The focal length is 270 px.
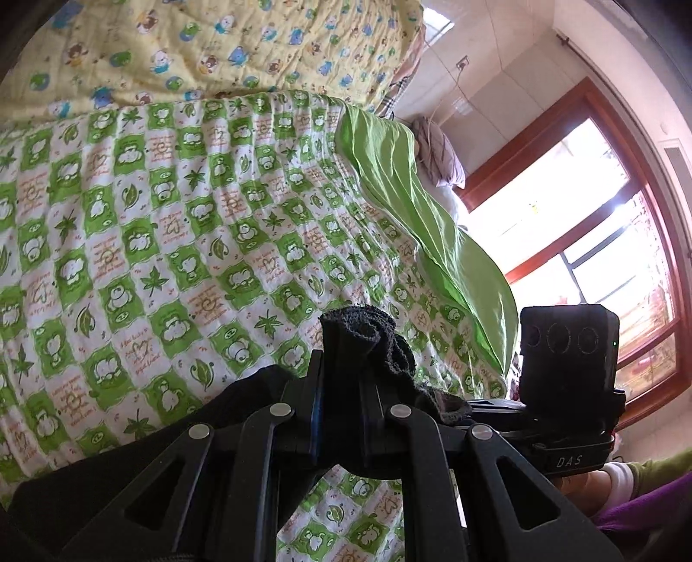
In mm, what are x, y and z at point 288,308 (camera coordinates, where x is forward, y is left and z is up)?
(278, 54, -20)

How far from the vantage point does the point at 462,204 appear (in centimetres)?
151.8

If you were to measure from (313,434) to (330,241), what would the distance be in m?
0.304

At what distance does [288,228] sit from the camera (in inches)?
12.38

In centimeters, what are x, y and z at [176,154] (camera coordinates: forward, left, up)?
(23.2, 18.5, 15.5)

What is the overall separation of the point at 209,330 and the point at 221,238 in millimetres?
106

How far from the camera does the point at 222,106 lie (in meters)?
0.269

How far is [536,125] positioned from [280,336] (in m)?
1.985

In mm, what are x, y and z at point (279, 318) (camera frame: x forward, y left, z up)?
(267, 62, -29)

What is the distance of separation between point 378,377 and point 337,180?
1.285 ft

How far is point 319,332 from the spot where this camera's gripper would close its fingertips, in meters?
0.161

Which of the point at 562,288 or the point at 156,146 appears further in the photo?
the point at 562,288

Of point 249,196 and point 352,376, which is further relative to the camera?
point 249,196

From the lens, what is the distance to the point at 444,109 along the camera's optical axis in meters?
1.298

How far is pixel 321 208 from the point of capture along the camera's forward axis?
0.366 metres

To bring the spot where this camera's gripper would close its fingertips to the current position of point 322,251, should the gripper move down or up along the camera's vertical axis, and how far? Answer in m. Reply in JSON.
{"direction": "up", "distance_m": 0.084}

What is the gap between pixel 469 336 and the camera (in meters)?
0.435

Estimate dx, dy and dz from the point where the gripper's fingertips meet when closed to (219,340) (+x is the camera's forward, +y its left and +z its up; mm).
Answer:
(93, 110, -11)

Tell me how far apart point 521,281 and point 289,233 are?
2177mm

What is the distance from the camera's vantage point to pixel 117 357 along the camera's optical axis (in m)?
0.157

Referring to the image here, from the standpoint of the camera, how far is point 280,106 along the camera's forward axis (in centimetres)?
32.9

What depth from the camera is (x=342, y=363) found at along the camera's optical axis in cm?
10.5

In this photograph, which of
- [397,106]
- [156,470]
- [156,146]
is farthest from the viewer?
[397,106]

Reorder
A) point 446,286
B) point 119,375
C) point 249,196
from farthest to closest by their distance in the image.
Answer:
point 446,286, point 249,196, point 119,375

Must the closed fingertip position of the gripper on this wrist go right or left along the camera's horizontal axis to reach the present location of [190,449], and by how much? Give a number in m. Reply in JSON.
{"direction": "left", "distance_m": 0.042}

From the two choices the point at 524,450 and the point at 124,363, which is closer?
the point at 524,450

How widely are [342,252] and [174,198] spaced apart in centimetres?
22.6
